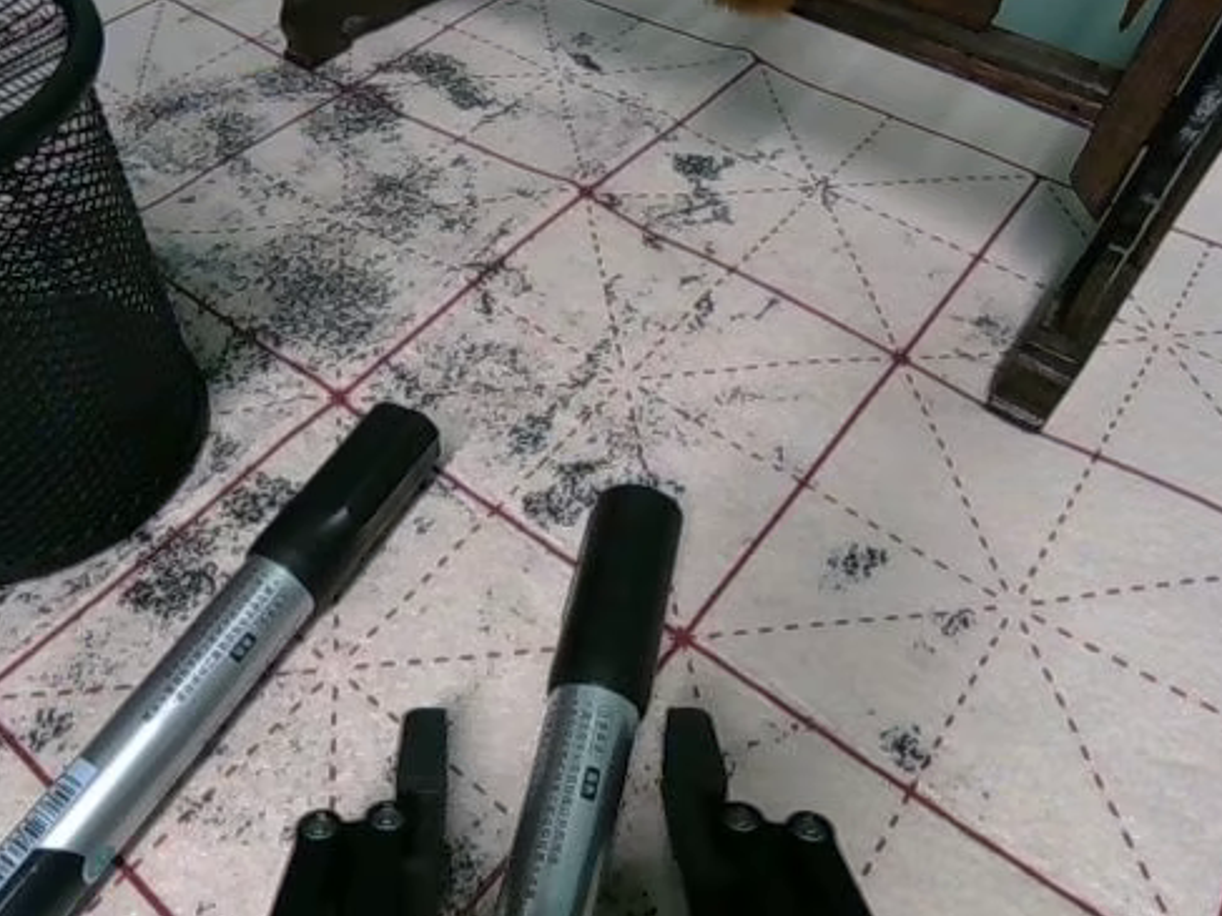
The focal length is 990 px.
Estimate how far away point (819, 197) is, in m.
0.293
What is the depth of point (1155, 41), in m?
0.208
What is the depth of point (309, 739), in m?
0.189
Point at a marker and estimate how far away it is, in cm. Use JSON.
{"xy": [46, 872], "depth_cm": 16.0}
